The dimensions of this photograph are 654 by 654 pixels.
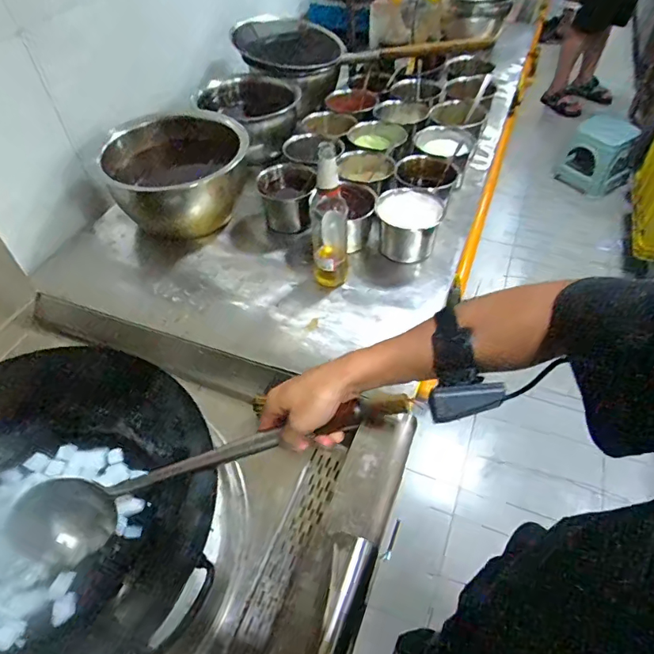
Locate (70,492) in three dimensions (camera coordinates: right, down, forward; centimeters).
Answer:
(-31.7, 20.3, 59.8)

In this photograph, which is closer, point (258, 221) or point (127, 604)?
point (127, 604)

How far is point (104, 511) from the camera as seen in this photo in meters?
0.61

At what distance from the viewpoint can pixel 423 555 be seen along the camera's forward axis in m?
1.23

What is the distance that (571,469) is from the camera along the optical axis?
4.513 ft

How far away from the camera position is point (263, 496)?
0.70 metres

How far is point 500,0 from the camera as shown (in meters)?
1.53

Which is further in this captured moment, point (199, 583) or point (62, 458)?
point (62, 458)

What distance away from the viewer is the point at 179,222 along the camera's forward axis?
0.98 metres

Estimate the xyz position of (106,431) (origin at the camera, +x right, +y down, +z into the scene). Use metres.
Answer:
(-0.313, 0.149, 0.689)

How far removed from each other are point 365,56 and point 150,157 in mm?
586

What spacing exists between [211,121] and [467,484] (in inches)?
46.20

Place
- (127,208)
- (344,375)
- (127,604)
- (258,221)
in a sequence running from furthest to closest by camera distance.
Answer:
(258,221)
(127,208)
(127,604)
(344,375)

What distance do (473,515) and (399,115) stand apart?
103.0cm

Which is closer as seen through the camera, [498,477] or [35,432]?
[35,432]

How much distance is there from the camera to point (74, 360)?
673mm

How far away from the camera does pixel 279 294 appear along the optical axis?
35.37 inches

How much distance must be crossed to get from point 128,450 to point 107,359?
0.13 metres

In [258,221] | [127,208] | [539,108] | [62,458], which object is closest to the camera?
[62,458]

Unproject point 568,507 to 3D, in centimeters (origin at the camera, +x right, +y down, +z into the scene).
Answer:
(67.0, 50.1, 134.4)

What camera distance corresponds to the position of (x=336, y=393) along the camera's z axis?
1.518 feet

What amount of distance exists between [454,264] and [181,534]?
684 millimetres

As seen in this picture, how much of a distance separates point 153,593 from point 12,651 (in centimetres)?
15.1
